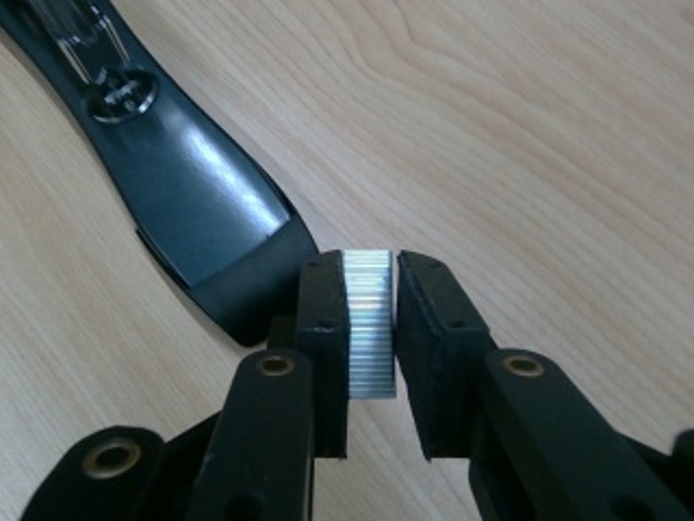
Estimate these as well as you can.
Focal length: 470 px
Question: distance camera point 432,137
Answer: Approximately 197mm.

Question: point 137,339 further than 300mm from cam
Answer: No.

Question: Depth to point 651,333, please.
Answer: Approximately 173mm.

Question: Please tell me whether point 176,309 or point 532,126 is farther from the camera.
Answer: Point 532,126.

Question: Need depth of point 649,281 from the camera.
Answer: Approximately 179mm.

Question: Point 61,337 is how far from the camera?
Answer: Approximately 164mm.

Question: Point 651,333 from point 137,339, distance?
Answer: Approximately 184mm.

